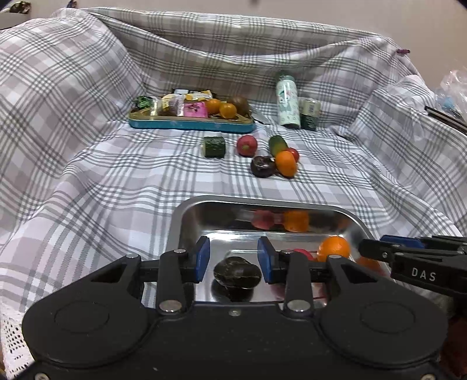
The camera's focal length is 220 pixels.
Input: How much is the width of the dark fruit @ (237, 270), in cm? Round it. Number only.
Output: 4
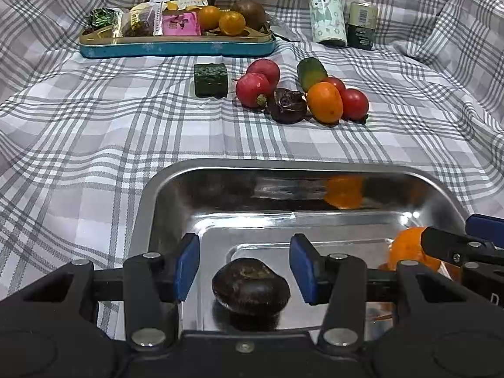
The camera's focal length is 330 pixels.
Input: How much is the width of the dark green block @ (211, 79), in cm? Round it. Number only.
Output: 4
